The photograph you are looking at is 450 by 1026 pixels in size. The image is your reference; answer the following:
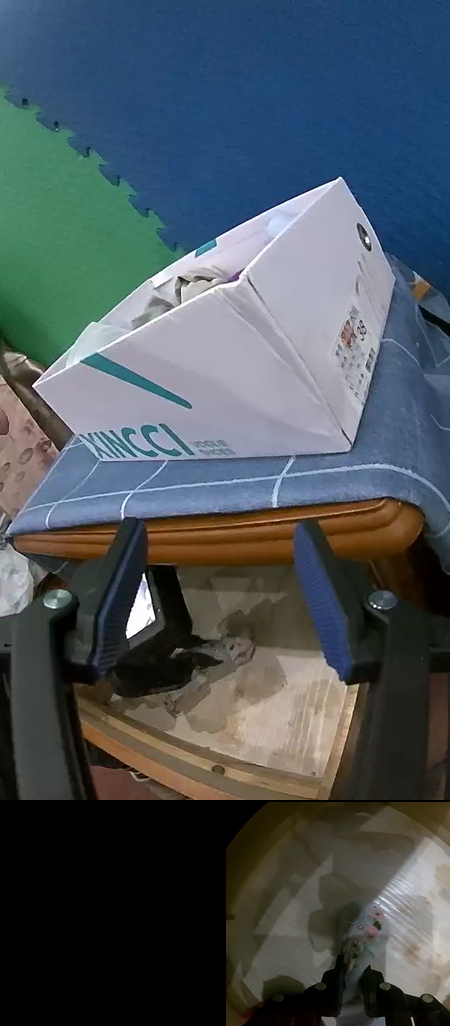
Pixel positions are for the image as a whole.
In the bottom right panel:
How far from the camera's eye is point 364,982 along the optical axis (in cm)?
8.1

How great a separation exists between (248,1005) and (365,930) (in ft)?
0.595

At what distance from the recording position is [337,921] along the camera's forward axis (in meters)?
0.146

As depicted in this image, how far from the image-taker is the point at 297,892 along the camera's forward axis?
15.9cm

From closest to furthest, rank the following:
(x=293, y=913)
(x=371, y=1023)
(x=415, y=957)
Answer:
1. (x=371, y=1023)
2. (x=415, y=957)
3. (x=293, y=913)

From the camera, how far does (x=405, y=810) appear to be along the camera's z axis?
5.85 inches

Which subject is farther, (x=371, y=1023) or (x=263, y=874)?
(x=263, y=874)

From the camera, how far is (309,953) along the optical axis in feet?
0.484

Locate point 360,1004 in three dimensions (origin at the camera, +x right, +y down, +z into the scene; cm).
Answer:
(1.6, 7.0, 9.1)

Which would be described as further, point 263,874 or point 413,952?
point 263,874

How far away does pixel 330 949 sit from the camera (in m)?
0.144

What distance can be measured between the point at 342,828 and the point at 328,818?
0.101 feet

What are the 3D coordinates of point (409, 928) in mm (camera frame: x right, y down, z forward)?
(75, 15, 133)

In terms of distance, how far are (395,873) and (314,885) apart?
9.2 cm

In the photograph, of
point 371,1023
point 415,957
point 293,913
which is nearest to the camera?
point 371,1023

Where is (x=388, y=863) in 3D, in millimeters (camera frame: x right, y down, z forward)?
(56, -59, 146)

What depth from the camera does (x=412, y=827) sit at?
5.76 inches

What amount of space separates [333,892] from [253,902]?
0.113 m

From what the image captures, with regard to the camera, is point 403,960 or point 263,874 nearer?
point 403,960

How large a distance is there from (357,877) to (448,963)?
0.485 feet

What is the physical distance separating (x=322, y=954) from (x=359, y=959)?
0.062 metres

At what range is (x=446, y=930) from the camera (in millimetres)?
125

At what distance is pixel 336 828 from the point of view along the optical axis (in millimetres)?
162
